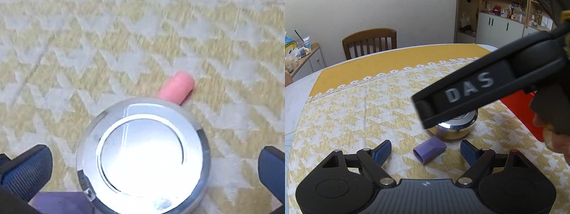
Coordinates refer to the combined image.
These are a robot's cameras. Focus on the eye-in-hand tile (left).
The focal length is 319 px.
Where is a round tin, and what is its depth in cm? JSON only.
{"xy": [144, 161], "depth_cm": 16.9}
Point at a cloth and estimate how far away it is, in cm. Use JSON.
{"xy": [121, 48], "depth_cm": 27.2}
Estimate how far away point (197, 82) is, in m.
0.244
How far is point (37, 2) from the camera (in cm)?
32.7
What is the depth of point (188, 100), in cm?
23.5
